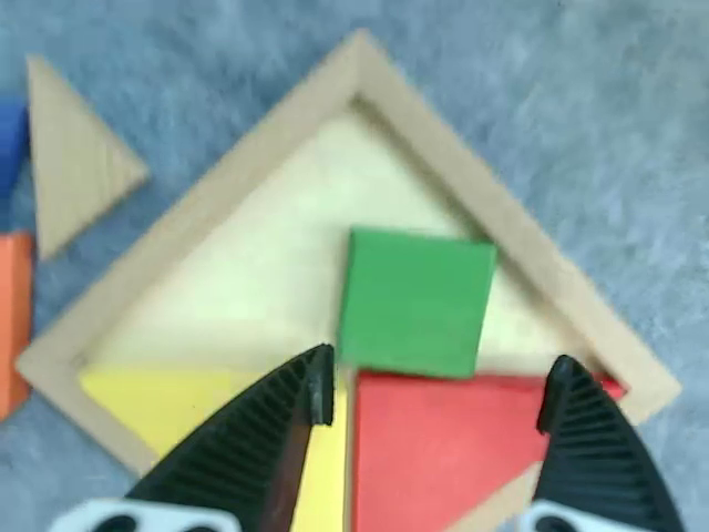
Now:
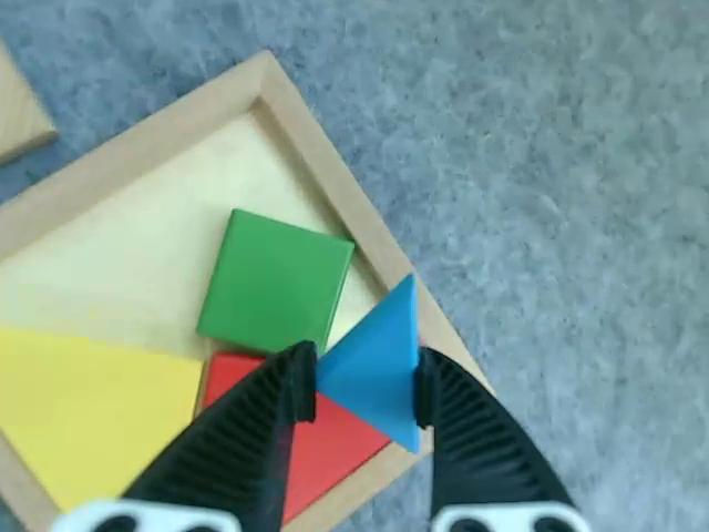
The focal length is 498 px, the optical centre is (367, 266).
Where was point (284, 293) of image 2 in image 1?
[420, 313]
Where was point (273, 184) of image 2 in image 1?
[388, 185]
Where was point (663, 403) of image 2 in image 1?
out of view
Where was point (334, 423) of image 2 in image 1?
[490, 440]
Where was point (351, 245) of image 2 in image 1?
[493, 247]
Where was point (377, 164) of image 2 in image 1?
[510, 137]
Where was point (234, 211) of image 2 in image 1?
[352, 228]
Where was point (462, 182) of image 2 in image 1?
[623, 138]
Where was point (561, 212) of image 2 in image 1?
out of view
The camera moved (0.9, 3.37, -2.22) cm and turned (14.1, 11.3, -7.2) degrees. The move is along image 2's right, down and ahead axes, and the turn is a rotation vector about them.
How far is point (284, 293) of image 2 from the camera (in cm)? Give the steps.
In image 1: (420, 313)
Lens distortion: small
With the camera's turn undone = (420, 313) rotated by (-14.1, -11.3, 7.2) degrees = (307, 443)
Shift in y = 443 - 293 = 150 px
Pixels from centre = 443 - 266 = 177 px
Depth = (focal length · move down - pixels from centre · move ahead) / shift = (498 · 3.37 - 177 · (-2.22)) / 150 = (1678.26 - (-392.94)) / 150 = 2071.2 / 150 = 13.8 cm
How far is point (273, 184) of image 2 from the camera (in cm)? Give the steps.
In image 1: (388, 185)
Lens distortion: small
With the camera's turn undone = (388, 185) rotated by (-14.1, -11.3, 7.2) degrees = (291, 305)
Shift in y = 305 - 184 = 121 px
Pixels from centre = 305 - 266 = 39 px
Depth = (focal length · move down - pixels from centre · move ahead) / shift = (498 · 3.37 - 39 · (-2.22)) / 121 = (1678.26 - (-86.58)) / 121 = 1764.84 / 121 = 14.6 cm
